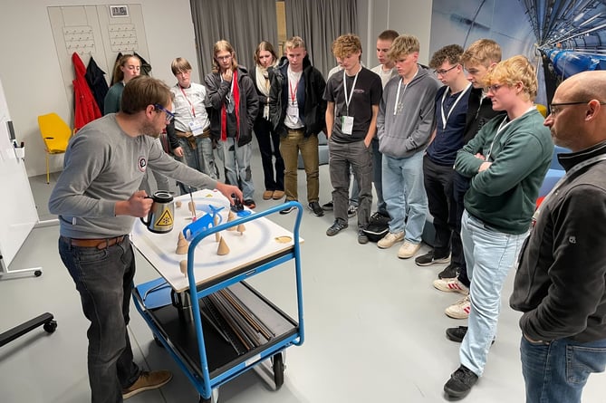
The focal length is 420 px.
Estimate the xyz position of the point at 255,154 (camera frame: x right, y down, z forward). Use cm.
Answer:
(-72, -72, 639)

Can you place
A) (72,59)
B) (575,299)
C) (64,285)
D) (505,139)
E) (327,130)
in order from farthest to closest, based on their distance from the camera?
(72,59) → (327,130) → (64,285) → (505,139) → (575,299)

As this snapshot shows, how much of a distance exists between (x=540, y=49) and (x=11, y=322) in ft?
17.3

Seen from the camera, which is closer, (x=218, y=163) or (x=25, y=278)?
(x=25, y=278)

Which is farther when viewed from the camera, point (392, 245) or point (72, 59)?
point (72, 59)

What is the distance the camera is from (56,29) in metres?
5.25

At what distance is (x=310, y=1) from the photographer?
6582 millimetres

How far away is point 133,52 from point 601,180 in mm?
5865

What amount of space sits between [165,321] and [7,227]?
2.09 m

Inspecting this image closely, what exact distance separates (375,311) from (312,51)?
5292 millimetres

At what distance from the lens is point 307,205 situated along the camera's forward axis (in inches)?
170

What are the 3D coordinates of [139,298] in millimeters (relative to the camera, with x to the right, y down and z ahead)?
(-875, 517, 2242)

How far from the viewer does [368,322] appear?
2539 millimetres

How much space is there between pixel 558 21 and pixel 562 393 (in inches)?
165

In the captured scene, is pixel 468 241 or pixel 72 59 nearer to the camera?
pixel 468 241

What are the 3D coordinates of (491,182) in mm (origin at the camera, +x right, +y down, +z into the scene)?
(782, -79, 1745)

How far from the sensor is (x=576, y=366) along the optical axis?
1.21m

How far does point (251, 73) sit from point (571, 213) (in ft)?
11.9

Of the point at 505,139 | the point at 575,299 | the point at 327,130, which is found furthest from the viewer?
the point at 327,130

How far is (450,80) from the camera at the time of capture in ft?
8.30

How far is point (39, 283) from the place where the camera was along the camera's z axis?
10.2 ft

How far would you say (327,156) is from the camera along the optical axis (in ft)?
17.5

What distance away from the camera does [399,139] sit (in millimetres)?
3057
